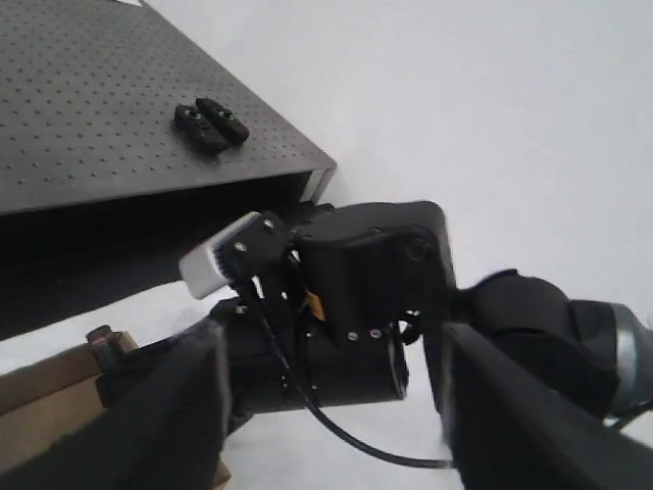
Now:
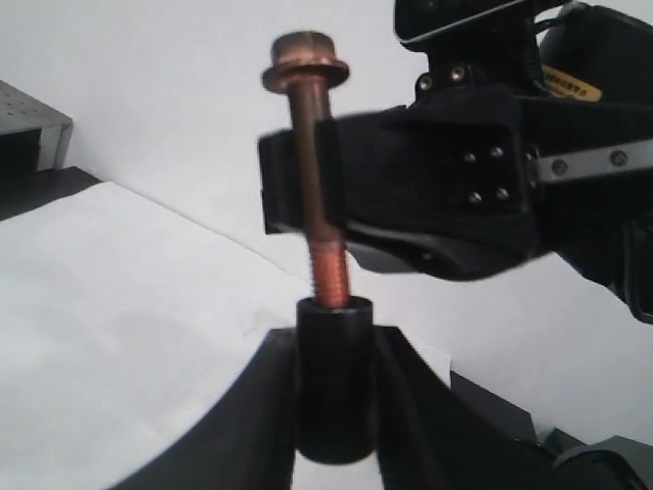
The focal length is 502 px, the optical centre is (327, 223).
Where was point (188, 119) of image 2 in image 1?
[440, 183]
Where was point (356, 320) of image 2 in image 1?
moved
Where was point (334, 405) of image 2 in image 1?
moved
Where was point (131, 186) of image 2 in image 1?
hidden
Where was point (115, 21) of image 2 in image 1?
[396, 87]
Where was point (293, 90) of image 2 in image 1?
moved
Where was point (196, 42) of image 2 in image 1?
[467, 115]
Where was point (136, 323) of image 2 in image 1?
hidden
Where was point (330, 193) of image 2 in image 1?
moved
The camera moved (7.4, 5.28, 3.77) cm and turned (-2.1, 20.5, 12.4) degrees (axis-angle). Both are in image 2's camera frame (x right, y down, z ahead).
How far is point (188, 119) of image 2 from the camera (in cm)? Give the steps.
In image 1: (440, 183)
Lens distortion: small
Corrected for the turn = (440, 183) rotated by (2.1, -20.5, -12.4) degrees = (246, 161)
Disparity in x = 246 - 188 = 58 px
Pixels from centre = 246 - 327 = -81 px
Depth = (focal length · move right - pixels from centre · move ahead) / disparity = (502 · 7.4 - (-81) · 3.77) / 58 = (3714.8 - (-305.37)) / 58 = 4020.17 / 58 = 69.3 cm
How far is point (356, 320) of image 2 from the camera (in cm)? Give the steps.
In image 1: it moved, so can't triangulate
Estimated depth ≈ 10.3 cm
